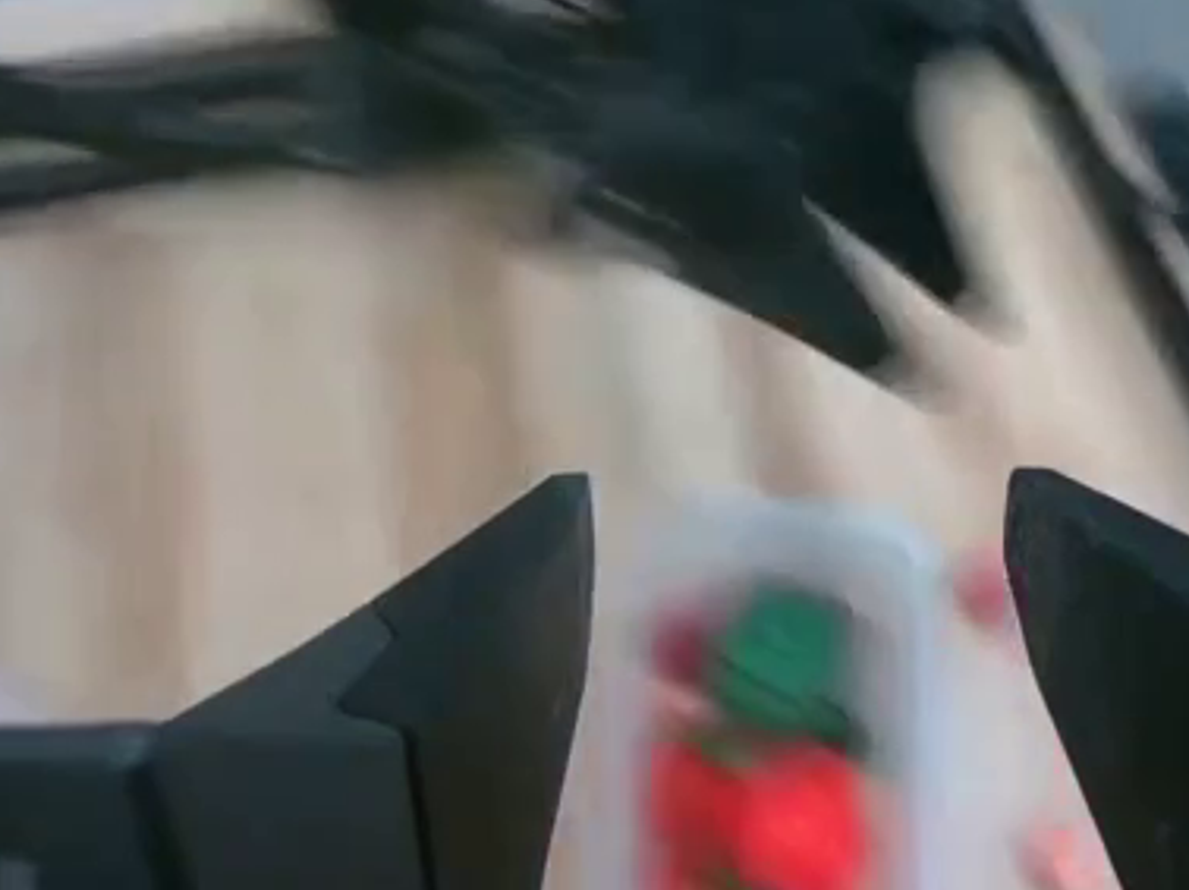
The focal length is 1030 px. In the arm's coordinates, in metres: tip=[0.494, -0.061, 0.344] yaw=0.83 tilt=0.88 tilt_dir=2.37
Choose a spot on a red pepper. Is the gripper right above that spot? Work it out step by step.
Red pepper: at (803, 825)
Going straight down, the gripper lands at: (696, 802)
Error right in the picture ≈ 0.038 m
Error up in the picture ≈ -0.010 m
Picture right, in the arm's axes = (cos(yaw), sin(yaw)) = (cos(0.83), sin(0.83)) = (0.675, 0.738)
Picture up, in the arm's axes = (-sin(yaw), cos(yaw)) = (-0.738, 0.675)
Move = error right * picture right + error up * picture up = 0.038 * (0.675, 0.738) + (-0.010) * (-0.738, 0.675) = (0.033, 0.021) m
Target = tip + move = (0.494, -0.061) + (0.033, 0.021) = (0.527, -0.040) m
Length of the move = sqrt(0.033^2 + 0.021^2) = 0.039 m
Lined up (within 0.02 m)? 0.039 >= 0.02, so no
